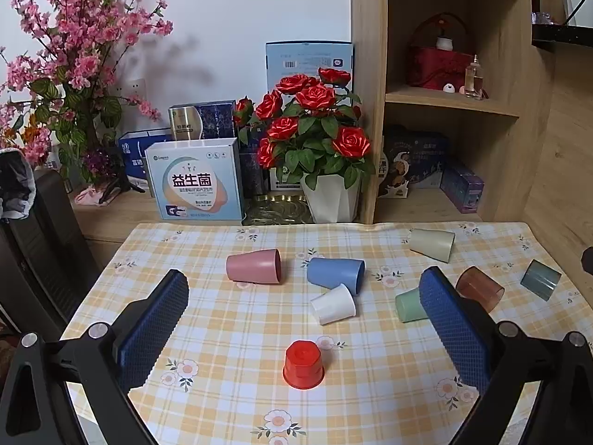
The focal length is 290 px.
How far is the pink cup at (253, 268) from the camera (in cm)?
58.9
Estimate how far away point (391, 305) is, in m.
0.508
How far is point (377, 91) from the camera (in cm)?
58.4
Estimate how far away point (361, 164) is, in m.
0.631
